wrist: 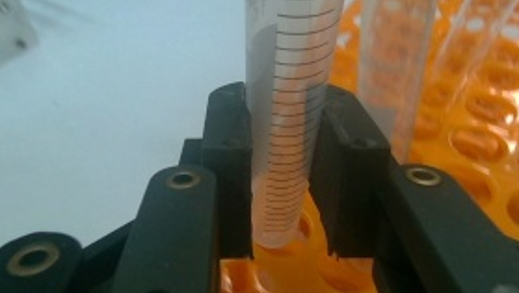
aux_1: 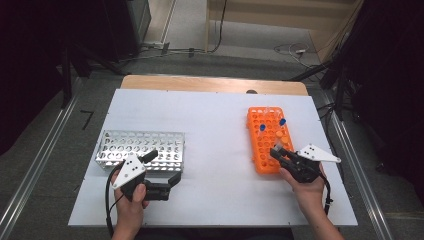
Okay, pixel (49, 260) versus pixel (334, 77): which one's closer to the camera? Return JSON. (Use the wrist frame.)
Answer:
{"result": "pixel (49, 260)"}
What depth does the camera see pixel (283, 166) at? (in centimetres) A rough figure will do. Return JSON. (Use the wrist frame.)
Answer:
{"result_cm": 9}
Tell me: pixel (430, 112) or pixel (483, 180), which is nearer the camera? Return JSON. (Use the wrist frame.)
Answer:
{"result": "pixel (483, 180)"}
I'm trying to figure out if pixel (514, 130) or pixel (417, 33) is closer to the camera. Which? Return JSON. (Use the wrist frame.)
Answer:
{"result": "pixel (417, 33)"}
